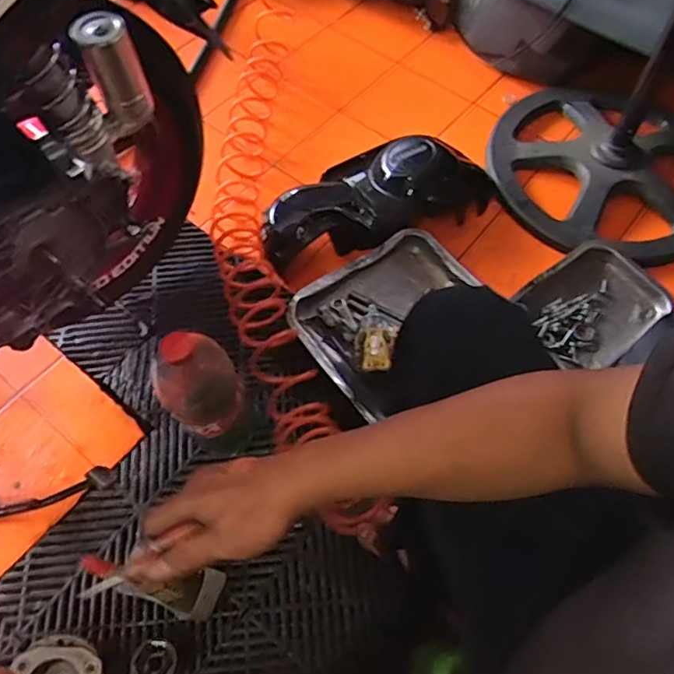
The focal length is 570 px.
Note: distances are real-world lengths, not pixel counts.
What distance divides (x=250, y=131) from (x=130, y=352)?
0.487 metres

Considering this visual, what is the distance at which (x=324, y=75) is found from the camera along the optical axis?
4.216 feet

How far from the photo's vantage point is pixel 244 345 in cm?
89.4

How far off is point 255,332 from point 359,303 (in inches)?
6.91

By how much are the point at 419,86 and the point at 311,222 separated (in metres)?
0.512

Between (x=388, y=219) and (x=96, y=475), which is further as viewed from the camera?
(x=388, y=219)

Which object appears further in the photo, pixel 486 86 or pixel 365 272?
pixel 486 86

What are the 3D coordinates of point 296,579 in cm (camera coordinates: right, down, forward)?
(-5.4, 31.9, 74.9)

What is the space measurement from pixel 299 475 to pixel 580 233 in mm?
795

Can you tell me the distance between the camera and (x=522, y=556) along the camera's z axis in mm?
622

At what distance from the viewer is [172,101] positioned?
0.784m

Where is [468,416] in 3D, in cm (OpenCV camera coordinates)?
(9.3, 5.6, 39.9)

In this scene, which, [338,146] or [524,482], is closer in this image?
[524,482]

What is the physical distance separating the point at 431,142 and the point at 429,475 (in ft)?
2.395

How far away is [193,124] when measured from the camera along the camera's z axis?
818mm

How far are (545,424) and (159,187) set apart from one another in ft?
2.220

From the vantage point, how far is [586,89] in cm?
114.3

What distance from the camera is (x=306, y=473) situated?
0.400 meters

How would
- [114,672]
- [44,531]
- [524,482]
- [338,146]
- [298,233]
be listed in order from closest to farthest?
1. [524,482]
2. [114,672]
3. [44,531]
4. [298,233]
5. [338,146]

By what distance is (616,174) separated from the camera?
1.037 meters

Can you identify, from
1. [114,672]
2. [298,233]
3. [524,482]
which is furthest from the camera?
[298,233]

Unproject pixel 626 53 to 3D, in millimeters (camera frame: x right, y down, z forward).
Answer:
(525, -514, 1031)

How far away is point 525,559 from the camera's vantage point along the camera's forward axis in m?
0.620
